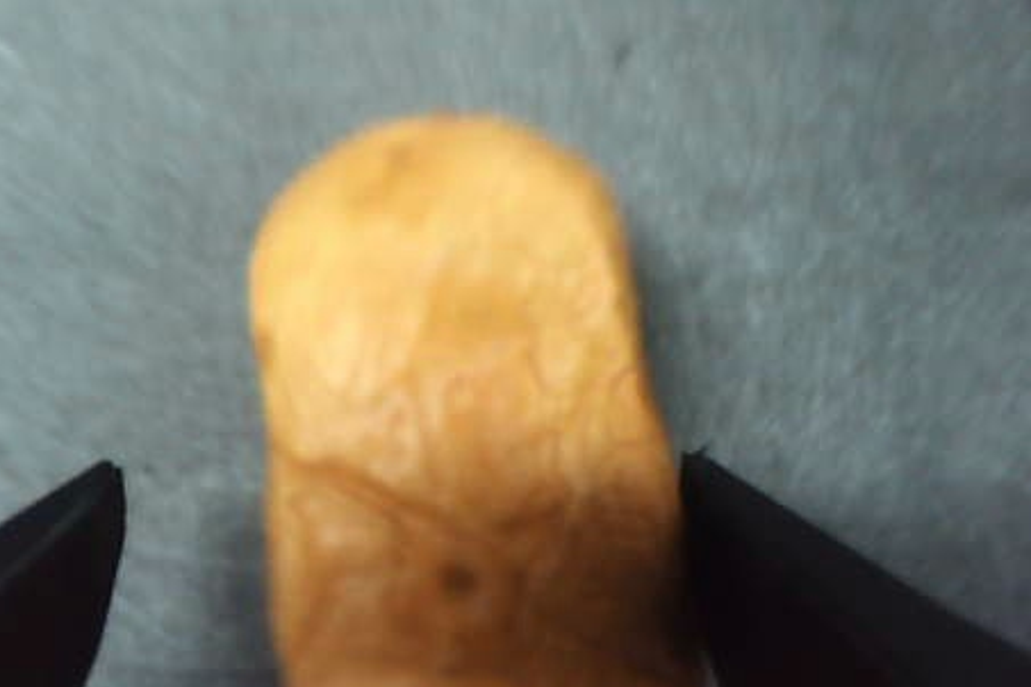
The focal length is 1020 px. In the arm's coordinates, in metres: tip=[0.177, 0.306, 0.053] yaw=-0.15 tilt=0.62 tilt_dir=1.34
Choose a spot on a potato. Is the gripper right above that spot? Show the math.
Potato: at (463, 481)
Going straight down, the gripper lands at: (408, 493)
Error right in the image ≈ 0.003 m
Error up in the image ≈ 0.000 m
Image right, in the arm's axes = (cos(yaw), sin(yaw)) = (cos(-0.15), sin(-0.15)) = (0.989, -0.149)
Image up, in the arm's axes = (-sin(yaw), cos(yaw)) = (0.149, 0.989)
Move = error right × image right + error up × image up = 0.003 × (0.989, -0.149) + 0.000 × (0.149, 0.989) = (0.003, 0.000) m
New position = tip + move = (0.177, 0.306) + (0.003, 0.000) = (0.180, 0.306) m
Distance to move = √(0.003² + 0.000²) = 0.003 m
Lined up (within 0.02 m)? 0.003 < 0.02, so yes
